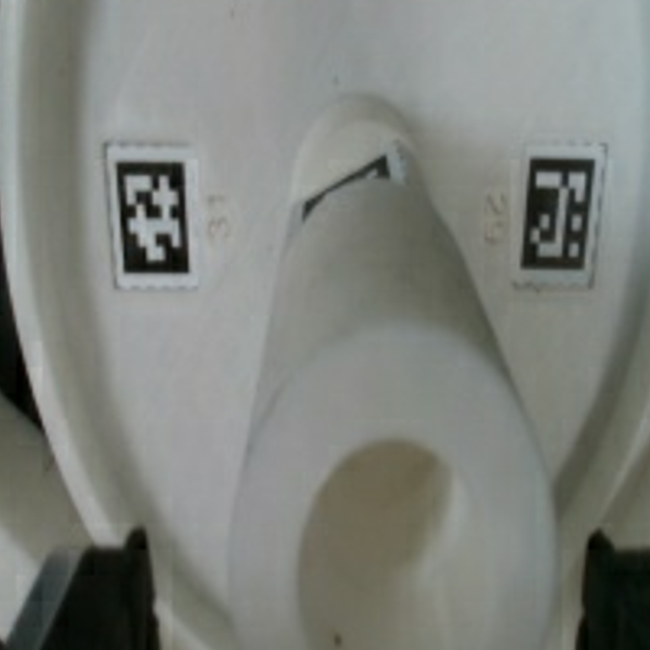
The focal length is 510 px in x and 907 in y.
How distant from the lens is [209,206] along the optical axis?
0.530ft

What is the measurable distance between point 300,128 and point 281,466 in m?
0.101

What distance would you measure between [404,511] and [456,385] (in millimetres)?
26

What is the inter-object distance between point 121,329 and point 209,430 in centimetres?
3.4

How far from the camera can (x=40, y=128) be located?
150mm

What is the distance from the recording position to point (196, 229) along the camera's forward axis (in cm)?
16.3

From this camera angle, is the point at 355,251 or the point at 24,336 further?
the point at 24,336

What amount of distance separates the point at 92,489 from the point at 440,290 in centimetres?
13.9

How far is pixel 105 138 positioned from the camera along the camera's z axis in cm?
15.7

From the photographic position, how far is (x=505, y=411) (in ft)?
0.212

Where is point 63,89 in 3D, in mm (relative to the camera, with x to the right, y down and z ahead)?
(-77, -39, 152)

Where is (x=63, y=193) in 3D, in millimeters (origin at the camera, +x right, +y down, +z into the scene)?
(-79, -23, 158)

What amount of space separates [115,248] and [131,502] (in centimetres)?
5.0

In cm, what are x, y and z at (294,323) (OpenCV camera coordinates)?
(-0.5, 0.0, 7.5)

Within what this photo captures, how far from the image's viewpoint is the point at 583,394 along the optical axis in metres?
0.177

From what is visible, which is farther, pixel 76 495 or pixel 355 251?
pixel 76 495

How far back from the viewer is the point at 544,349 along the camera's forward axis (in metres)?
0.173

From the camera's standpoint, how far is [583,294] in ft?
0.555

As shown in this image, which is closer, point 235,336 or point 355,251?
point 355,251

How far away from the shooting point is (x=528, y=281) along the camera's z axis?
0.168 meters

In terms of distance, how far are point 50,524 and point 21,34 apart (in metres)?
0.088
